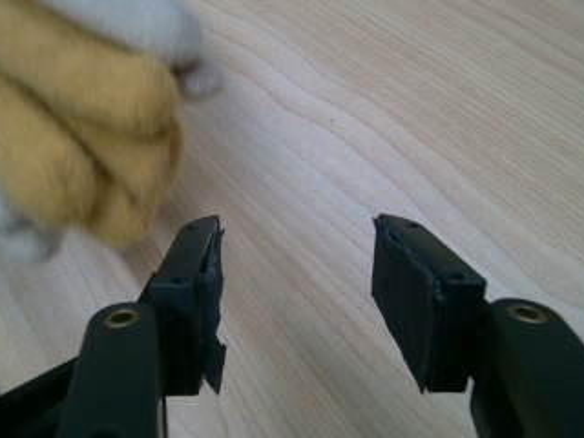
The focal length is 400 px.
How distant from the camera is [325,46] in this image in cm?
20.8

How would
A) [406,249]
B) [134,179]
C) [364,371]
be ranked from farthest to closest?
1. [364,371]
2. [134,179]
3. [406,249]

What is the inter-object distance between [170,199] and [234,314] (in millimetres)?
59

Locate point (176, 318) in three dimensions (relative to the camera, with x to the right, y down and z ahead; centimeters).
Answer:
(-2.1, 1.8, 7.0)

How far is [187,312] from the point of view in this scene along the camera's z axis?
7.0cm

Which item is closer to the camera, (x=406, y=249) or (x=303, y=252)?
(x=406, y=249)

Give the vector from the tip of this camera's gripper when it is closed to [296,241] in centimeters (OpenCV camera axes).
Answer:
(0.1, 0.3, 5.0)

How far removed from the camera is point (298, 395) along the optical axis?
0.139 m

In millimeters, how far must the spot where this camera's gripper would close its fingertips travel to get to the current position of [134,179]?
52

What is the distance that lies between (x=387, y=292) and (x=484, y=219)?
0.302 feet

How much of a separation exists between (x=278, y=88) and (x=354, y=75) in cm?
3.8

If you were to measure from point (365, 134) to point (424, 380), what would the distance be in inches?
5.04

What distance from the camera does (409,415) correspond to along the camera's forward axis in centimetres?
13.6

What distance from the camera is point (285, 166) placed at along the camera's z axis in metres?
0.178

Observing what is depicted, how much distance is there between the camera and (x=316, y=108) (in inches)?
7.52

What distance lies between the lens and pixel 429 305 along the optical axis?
73 mm

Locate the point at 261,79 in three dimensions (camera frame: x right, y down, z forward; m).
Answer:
(-0.015, -0.071, 0.200)

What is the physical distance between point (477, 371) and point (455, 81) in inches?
6.30

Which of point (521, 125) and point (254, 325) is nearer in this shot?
point (254, 325)

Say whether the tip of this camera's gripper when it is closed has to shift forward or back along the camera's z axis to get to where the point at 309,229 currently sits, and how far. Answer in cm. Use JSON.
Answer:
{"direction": "forward", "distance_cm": 5.3}

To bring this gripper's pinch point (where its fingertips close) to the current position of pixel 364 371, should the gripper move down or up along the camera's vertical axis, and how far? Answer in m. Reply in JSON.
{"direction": "down", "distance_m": 0.048}

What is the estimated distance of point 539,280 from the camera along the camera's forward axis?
0.154 m

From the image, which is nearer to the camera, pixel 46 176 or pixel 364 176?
pixel 46 176

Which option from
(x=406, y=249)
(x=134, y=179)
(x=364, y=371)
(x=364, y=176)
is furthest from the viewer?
(x=364, y=176)

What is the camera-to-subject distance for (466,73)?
0.196 metres

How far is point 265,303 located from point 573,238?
0.122 meters

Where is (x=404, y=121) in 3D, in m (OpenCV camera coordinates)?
(0.051, -0.045, 0.186)
